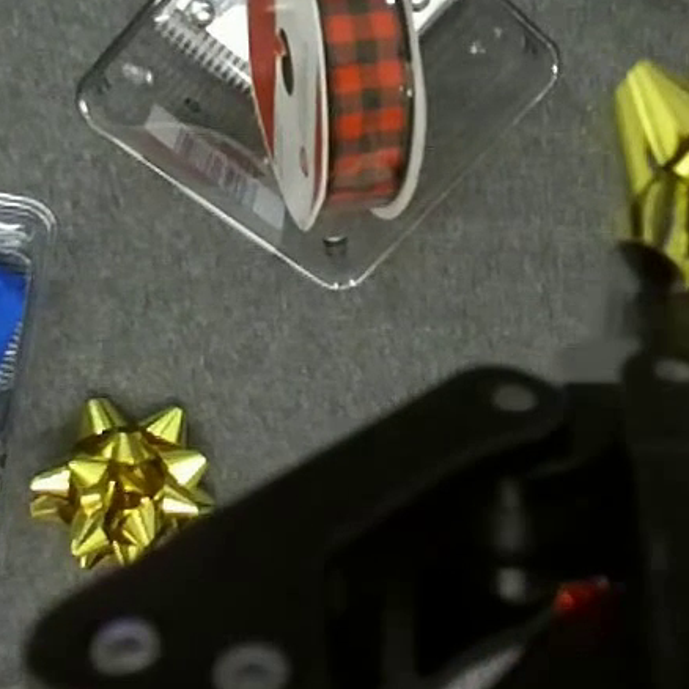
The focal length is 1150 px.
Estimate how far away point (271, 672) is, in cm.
8.6
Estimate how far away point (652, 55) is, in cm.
41.7
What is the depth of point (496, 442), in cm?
11.2
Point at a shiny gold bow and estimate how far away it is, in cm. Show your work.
Pixel: (121, 493)
Edge pixels: (55, 518), (183, 432)
Size in the image = √((183 - 55)² + (518 - 432)²) = 154 px
True size ≈ 6.0 cm
Distance from the camera = focal length × true size / size in the image = 1150 × 6.0 / 154 = 44.8 cm
